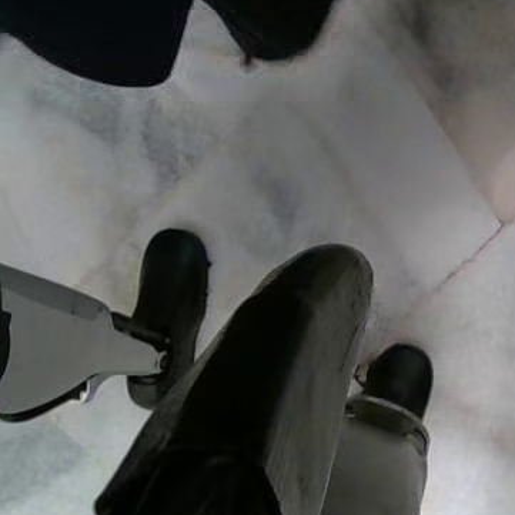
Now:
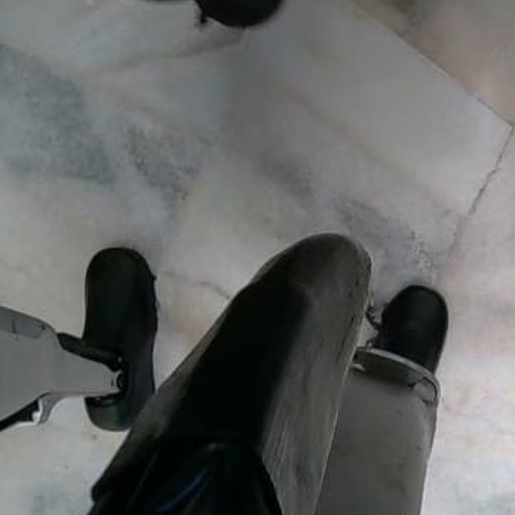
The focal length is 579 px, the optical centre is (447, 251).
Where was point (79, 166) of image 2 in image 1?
[91, 117]
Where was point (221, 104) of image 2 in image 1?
[242, 109]
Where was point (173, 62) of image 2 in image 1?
[212, 55]
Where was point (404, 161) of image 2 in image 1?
[389, 221]
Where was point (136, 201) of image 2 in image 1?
[130, 168]
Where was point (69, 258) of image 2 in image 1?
[48, 197]
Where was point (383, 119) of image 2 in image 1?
[384, 175]
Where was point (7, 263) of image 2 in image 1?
out of view
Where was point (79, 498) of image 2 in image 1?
out of view
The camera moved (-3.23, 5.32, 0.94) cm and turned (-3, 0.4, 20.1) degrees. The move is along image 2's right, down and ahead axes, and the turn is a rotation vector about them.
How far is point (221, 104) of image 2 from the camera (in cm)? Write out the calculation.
Same point in image 1: (242, 109)
Lens distortion: small
With the camera's turn undone = (242, 109) rotated by (3, -0.4, -20.1) degrees = (193, 158)
Parallax in y = 158 - 104 = 54 px
Pixels from centre = 158 - 251 = -93 px
Depth = (focal length * move down - pixels from centre * move ahead) / parallax = (579 * 5.32 - (-93) * 0.94) / 54 = (3080.28 - (-87.42)) / 54 = 3167.7 / 54 = 58.7 cm
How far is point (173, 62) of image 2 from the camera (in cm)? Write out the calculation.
Same point in image 1: (212, 55)
Lens distortion: small
With the camera's turn undone = (212, 55) rotated by (3, -0.4, -20.1) degrees = (144, 117)
Parallax in y = 117 - 62 = 55 px
Pixels from centre = 117 - 251 = -134 px
Depth = (focal length * move down - pixels from centre * move ahead) / parallax = (579 * 5.32 - (-134) * 0.94) / 55 = (3080.28 - (-125.96)) / 55 = 3206.24 / 55 = 58.3 cm
